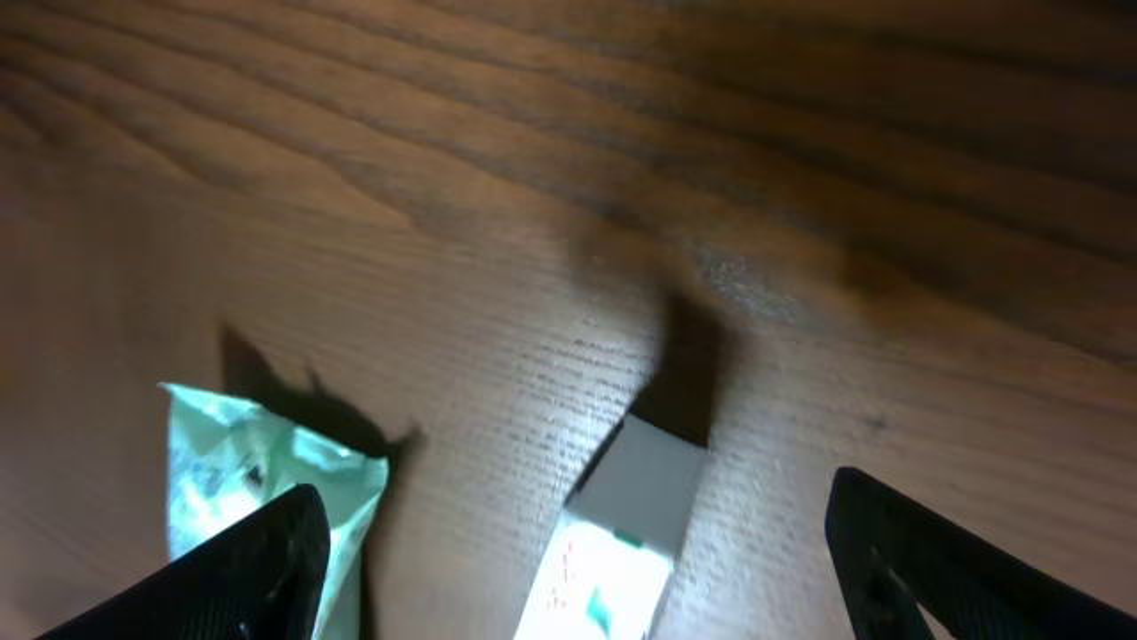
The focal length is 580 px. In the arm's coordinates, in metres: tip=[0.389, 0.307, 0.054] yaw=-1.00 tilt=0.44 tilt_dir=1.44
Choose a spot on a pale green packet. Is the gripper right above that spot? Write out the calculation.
Pale green packet: pixel (246, 454)
Going straight down, the gripper lands at: (589, 491)
Error right in the picture ≈ -0.119 m
Error up in the picture ≈ -0.020 m (measured parallel to the ground, though from here the point appears above the landing spot)
Picture right, in the arm's axes = (cos(yaw), sin(yaw)) = (cos(-1.00), sin(-1.00)) = (0.540, -0.841)
Picture up, in the arm's axes = (-sin(yaw), cos(yaw)) = (0.841, 0.540)
Move = error right · picture right + error up · picture up = -0.119 · (0.540, -0.841) + (-0.020) · (0.841, 0.540) = (-0.081, 0.089) m
Goal = tip + move = (0.389, 0.307) + (-0.081, 0.089) = (0.308, 0.396) m
Distance to move = √((-0.081)² + 0.089²) = 0.120 m
Lined up (within 0.02 m)? 0.120 ≥ 0.02, so no
